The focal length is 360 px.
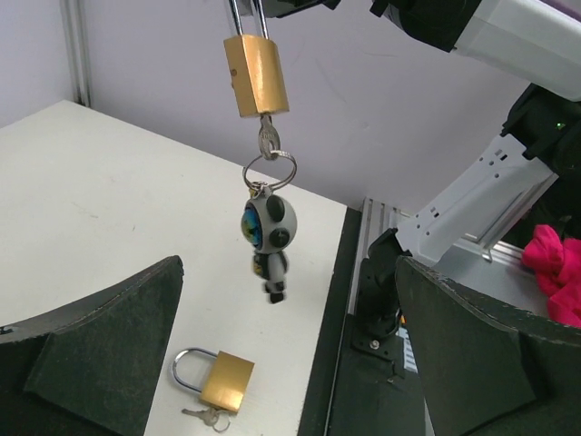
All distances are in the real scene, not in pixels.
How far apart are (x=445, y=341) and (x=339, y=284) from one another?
536 mm

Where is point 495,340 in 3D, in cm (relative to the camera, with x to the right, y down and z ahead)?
(4.4, 2.5, 7.7)

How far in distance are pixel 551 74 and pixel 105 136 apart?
2.497 ft

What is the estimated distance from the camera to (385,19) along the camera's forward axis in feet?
2.03

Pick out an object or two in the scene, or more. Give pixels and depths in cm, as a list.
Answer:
- padlock (257,73): 12.3 cm
- charm (270,232): 15.1 cm
- key (267,138): 13.5 cm

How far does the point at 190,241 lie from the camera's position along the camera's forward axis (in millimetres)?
605

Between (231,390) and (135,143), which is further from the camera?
(135,143)

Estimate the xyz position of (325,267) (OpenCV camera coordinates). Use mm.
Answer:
(60, 79, 649)

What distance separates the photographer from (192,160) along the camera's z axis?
0.77m

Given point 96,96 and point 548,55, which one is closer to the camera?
point 548,55

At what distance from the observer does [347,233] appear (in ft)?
2.43

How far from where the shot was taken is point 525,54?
0.992 ft

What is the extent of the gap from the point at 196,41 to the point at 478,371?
79.6 centimetres

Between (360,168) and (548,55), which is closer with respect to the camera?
(548,55)

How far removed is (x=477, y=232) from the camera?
81.5 cm

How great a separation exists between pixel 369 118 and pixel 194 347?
0.55 meters

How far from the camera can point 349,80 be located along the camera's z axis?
0.70m

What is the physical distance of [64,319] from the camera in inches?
3.26
